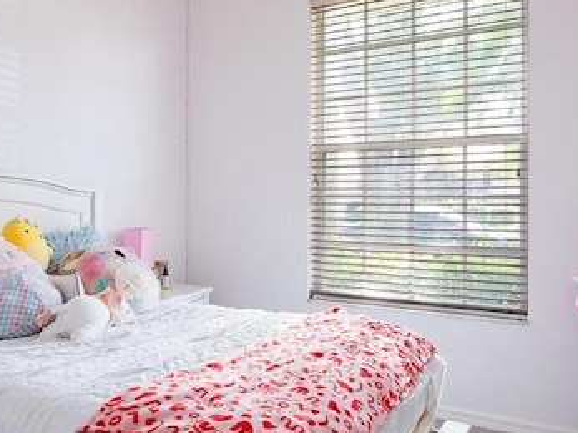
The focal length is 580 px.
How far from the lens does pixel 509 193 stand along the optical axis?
3073 mm

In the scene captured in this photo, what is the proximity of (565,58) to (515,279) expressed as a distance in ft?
3.63

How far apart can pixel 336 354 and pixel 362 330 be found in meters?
0.34

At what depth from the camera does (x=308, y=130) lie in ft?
11.6

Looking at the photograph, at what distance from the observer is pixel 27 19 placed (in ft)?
9.17

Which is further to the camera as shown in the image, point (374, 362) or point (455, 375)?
point (455, 375)

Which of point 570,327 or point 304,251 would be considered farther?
point 304,251

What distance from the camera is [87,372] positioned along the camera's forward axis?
1.61 meters

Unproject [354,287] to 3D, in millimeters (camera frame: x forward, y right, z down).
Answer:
(3488, 377, 416)

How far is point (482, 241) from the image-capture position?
3138 millimetres

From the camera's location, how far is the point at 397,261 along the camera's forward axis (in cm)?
336

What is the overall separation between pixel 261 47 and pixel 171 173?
100 cm

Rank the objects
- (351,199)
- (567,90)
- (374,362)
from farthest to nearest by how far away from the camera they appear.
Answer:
1. (351,199)
2. (567,90)
3. (374,362)

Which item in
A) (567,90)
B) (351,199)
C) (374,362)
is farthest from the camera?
(351,199)

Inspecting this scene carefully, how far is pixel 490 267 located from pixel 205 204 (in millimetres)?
1808

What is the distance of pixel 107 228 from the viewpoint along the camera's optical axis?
3.32m

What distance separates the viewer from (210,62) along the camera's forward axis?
384cm

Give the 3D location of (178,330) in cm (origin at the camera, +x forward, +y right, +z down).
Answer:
(218, -42, 43)

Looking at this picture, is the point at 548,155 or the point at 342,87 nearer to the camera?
the point at 548,155

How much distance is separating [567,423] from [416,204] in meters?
1.27

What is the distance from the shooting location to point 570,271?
9.57 feet

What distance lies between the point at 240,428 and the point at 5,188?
1.95m

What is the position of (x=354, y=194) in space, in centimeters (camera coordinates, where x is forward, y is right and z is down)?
(346, 38, -13)
